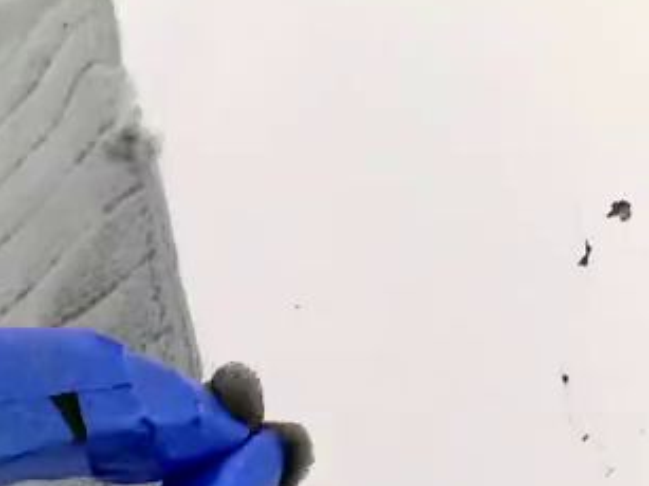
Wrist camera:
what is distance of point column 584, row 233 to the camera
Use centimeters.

around 16.2 cm

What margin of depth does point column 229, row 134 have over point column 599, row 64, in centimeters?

around 6.3 cm

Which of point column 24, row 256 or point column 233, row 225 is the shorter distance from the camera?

point column 233, row 225

